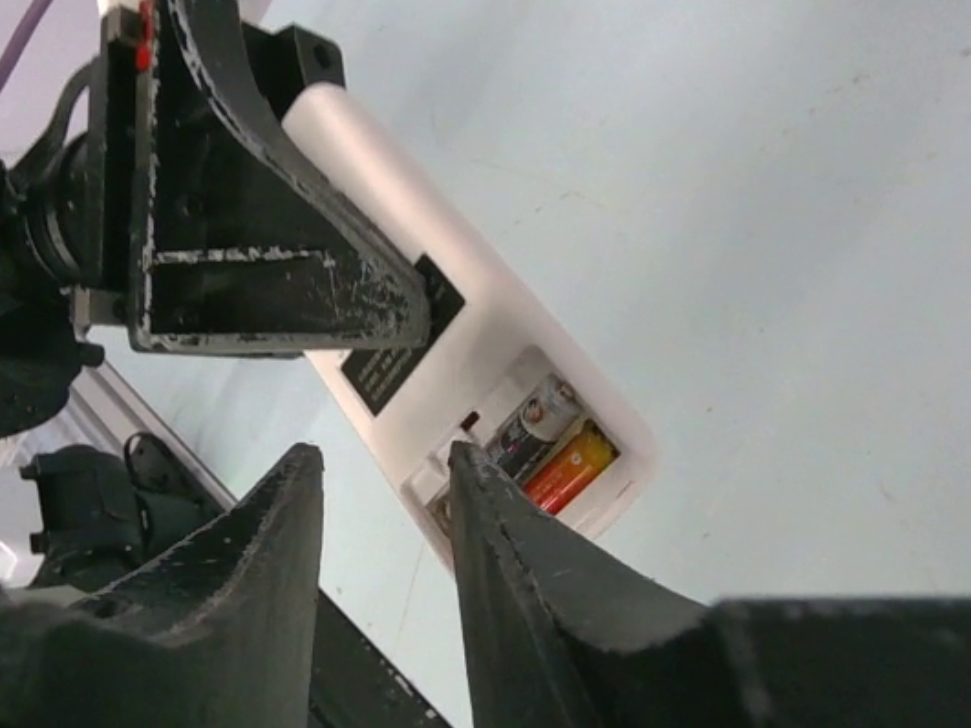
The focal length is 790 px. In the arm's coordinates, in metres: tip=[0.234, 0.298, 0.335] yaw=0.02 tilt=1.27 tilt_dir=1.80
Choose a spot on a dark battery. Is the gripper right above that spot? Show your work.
Dark battery: at (551, 408)
Where the gripper would land: (737, 562)
Offset right in the image ≈ 0.023 m, ignoring height (the point only appears left of the landing spot because of the viewpoint)
Offset up in the image ≈ 0.011 m
Image right, in the arm's axes = (cos(yaw), sin(yaw)) = (cos(0.02), sin(0.02)) = (1.000, 0.020)
Image up, in the arm's axes = (-sin(yaw), cos(yaw)) = (-0.020, 1.000)
Move = offset right × image right + offset up × image up = 0.023 × (1.000, 0.020) + 0.011 × (-0.020, 1.000) = (0.023, 0.011) m
New position = tip + move = (0.234, 0.298) + (0.023, 0.011) = (0.257, 0.309) m
Distance to move = √(0.023² + 0.011²) = 0.025 m
Lined up (within 0.02 m)? 0.025 ≥ 0.02, so no
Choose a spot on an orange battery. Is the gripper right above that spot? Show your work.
Orange battery: at (589, 454)
Where the gripper would land: (737, 562)
Offset right in the image ≈ 0.030 m, ignoring height (the point only appears left of the landing spot because of the viewpoint)
Offset up in the image ≈ 0.001 m
Image right, in the arm's axes = (cos(yaw), sin(yaw)) = (cos(0.02), sin(0.02)) = (1.000, 0.020)
Image up, in the arm's axes = (-sin(yaw), cos(yaw)) = (-0.020, 1.000)
Move = offset right × image right + offset up × image up = 0.030 × (1.000, 0.020) + 0.001 × (-0.020, 1.000) = (0.030, 0.002) m
New position = tip + move = (0.234, 0.298) + (0.030, 0.002) = (0.264, 0.300) m
Distance to move = √(0.030² + 0.002²) = 0.030 m
Lined up (within 0.02 m)? 0.030 ≥ 0.02, so no
